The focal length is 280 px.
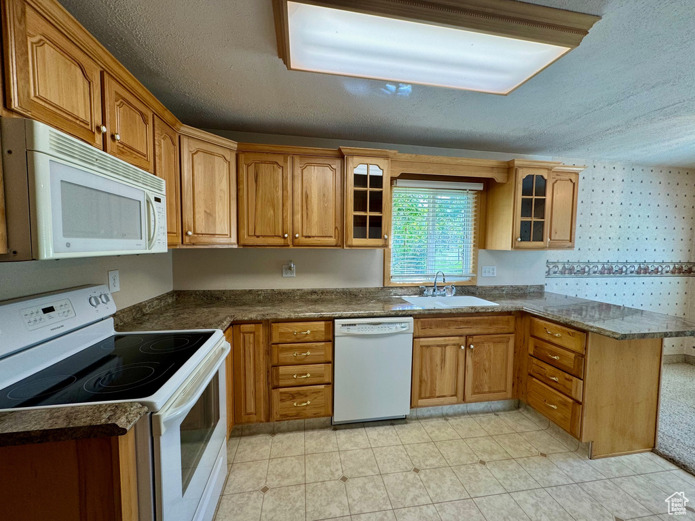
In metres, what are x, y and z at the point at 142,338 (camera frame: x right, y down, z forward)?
(-1.08, 0.41, 1.47)

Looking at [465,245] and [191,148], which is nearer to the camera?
[191,148]

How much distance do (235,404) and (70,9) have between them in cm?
225

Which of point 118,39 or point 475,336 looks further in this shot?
point 475,336

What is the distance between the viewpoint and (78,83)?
102 cm

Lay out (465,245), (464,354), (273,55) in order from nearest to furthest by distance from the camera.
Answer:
(273,55), (464,354), (465,245)

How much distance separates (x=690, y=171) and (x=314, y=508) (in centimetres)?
507

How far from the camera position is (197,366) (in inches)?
46.2

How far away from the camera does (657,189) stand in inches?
125

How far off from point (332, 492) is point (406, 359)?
96 centimetres

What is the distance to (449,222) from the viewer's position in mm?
2814

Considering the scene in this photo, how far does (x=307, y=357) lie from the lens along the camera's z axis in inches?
80.9

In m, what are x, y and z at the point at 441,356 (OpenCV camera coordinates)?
(0.76, 0.77, 2.25)

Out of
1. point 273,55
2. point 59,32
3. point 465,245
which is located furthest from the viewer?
point 465,245

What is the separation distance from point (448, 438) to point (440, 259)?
1.55m

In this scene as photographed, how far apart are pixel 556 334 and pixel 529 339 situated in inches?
11.0

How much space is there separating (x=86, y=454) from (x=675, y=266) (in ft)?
17.3

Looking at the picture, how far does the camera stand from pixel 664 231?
3.23 metres

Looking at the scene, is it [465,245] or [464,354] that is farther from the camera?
[465,245]

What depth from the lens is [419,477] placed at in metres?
1.70

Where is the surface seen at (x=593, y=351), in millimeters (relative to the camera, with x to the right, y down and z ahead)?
(1605, 591, 1821)

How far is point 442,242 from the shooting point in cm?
282

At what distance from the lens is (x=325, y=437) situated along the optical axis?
6.74 ft
